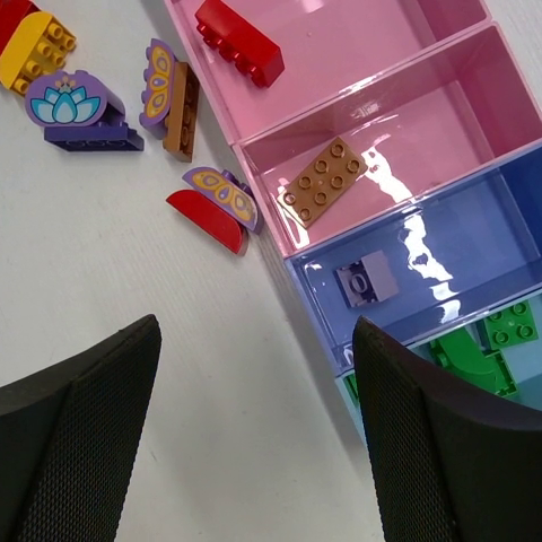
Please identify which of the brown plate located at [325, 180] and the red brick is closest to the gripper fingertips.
the brown plate
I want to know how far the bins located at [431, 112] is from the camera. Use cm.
around 31.8 cm
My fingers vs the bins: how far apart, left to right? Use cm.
11.9 cm right
